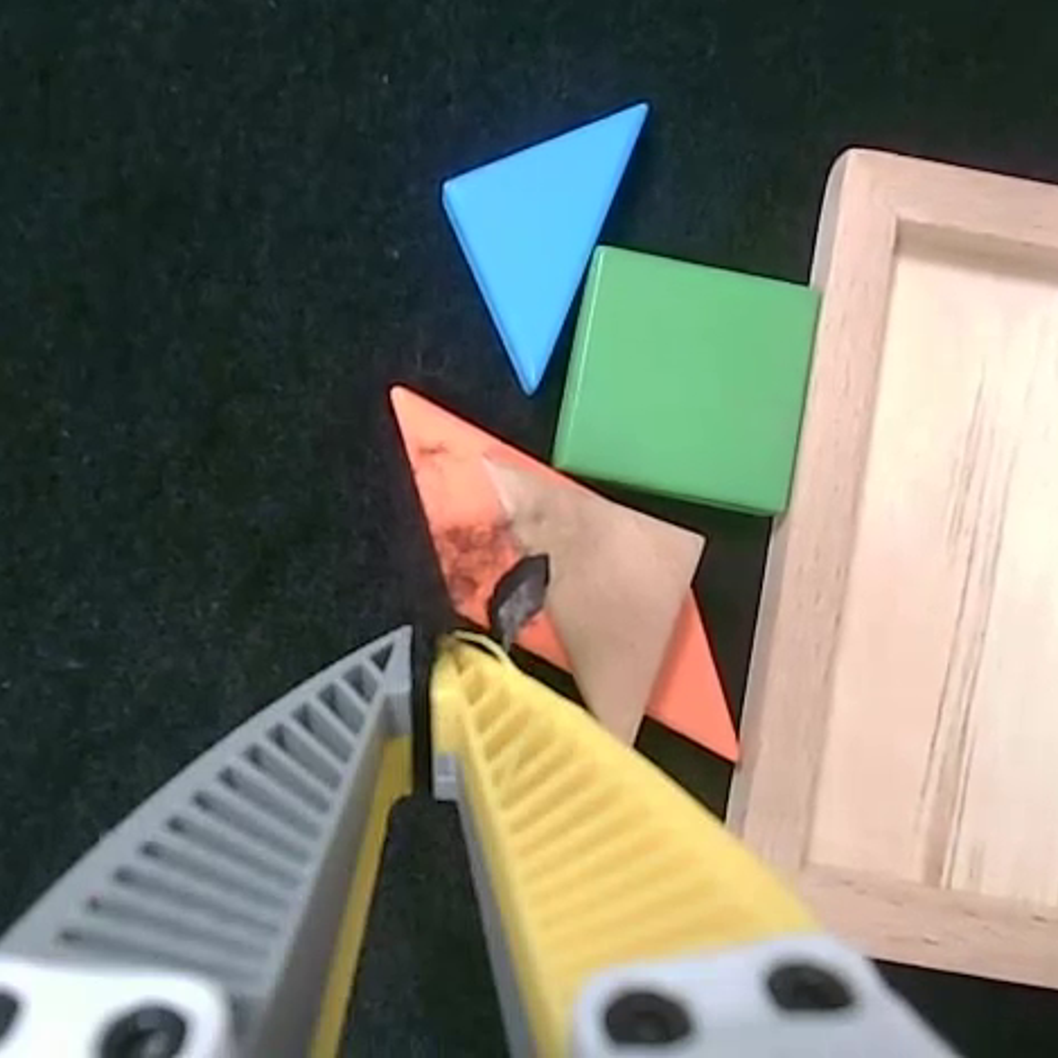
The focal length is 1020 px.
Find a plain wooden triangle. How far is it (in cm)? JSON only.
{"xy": [623, 562], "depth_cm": 14.5}
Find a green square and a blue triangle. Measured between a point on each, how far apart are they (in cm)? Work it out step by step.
Green square: at (684, 402), depth ≈ 15.2 cm
Blue triangle: at (529, 213), depth ≈ 15.5 cm
Gap in the image plane ≈ 3.7 cm
Depth gap = 15.5 − 15.2 = 0.3 cm
Distance = √(gap in the image plane² + depth gap²) = √(3.7² + 0.3²) = 3.7 cm
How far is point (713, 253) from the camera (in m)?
0.161
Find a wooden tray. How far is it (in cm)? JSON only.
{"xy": [980, 777], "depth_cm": 15.4}
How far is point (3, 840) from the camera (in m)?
0.148
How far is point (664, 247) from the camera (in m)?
0.161
